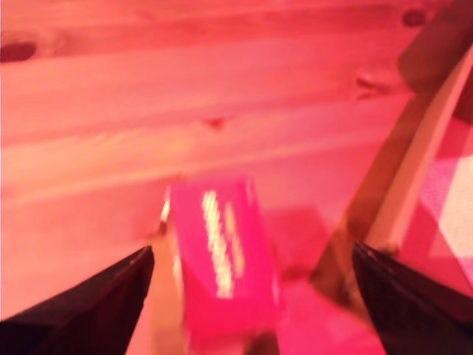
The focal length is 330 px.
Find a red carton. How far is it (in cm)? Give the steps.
Pixel: (230, 286)
Endpoints: (216, 182), (235, 335)
Apparent size = √((235 - 216)² + (335 - 182)²) = 154 px
Actual size ≈ 7.1 cm
Depth = focal length · actual size / apparent size = 330 · 7.1 / 154 = 15.2 cm
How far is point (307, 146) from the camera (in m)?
0.292
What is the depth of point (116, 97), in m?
0.313
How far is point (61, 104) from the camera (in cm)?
30.4
